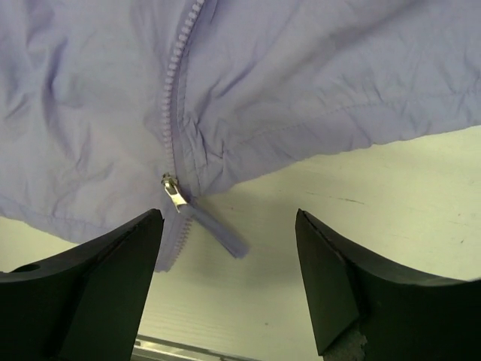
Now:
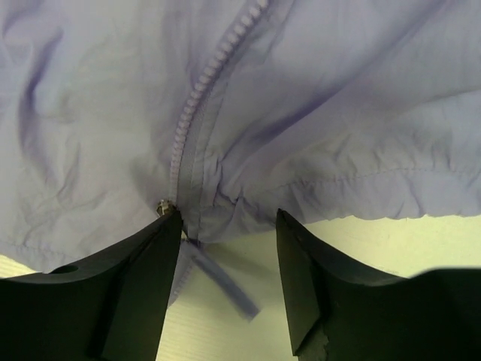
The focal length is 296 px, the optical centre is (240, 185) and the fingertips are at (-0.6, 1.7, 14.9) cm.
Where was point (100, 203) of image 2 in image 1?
[109, 173]
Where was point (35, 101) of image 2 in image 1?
[54, 92]
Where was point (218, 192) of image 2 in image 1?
[206, 150]
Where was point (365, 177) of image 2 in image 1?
[317, 119]
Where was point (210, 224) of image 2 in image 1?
[207, 180]
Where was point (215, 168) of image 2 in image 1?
[195, 131]
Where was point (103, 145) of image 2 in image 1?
[105, 123]
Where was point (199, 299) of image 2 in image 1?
[201, 249]
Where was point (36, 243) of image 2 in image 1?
[62, 213]
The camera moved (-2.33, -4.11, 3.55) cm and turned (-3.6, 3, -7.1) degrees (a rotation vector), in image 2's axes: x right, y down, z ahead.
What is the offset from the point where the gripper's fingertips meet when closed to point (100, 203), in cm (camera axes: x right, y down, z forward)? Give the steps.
In image 1: (109, 173)
Lens distortion: small
Corrected for the turn = (109, 173) rotated by (3.6, -3, 7.1) degrees = (93, 136)
Parallax in y = 136 - 203 = -67 px
Pixels from centre = 136 - 185 = -49 px
Depth = (focal length · move down - pixels from centre · move ahead) / parallax = (296 · (-4.11) - (-49) · 3.55) / (-67) = (-1216.56 - (-173.95)) / (-67) = -1042.61 / (-67) = 15.6 cm
Right of the camera = (x - centre x) · depth / focal length = (100 - 240) · 15.6 / 296 = -7.4 cm
Down from the camera = (y - centre y) · depth / focal length = (203 - 185) · 15.6 / 296 = 0.9 cm
From the fingertips = (right, down, depth) - fingertips = (-7.4, 0.9, 15.6) - (-0.6, 1.7, 14.9) = (-6.8, -0.8, 0.7) cm
Is that point where the fingertips would close? no
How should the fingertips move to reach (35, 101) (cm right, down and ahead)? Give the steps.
In image 1: (54, 92)
Lens distortion: small
Corrected for the turn = (54, 92) rotated by (3.6, -3, 7.1) degrees = (42, 43)
Parallax in y = 43 - 101 = -58 px
Pixels from centre = 43 - 185 = -142 px
Depth = (focal length · move down - pixels from centre · move ahead) / parallax = (296 · (-4.11) - (-142) · 3.55) / (-58) = (-1216.56 - (-504.1)) / (-58) = -712.46 / (-58) = 12.3 cm
Right of the camera ≈ -8.7 cm
Down from the camera ≈ -3.5 cm
From the fingertips = (right, down, depth) - fingertips = (-8.7, -3.5, 12.3) - (-0.6, 1.7, 14.9) = (-8.1, -5.2, -2.6) cm
Is that point where the fingertips would close? no
